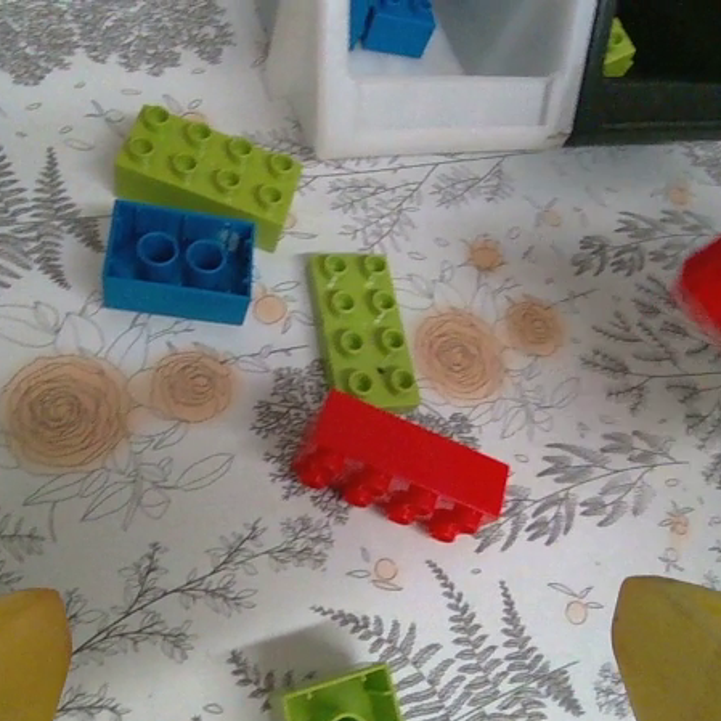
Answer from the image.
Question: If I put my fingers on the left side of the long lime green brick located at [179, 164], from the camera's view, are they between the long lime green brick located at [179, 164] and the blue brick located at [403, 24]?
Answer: No.

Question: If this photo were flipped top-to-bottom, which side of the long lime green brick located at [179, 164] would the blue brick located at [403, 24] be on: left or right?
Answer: Right.

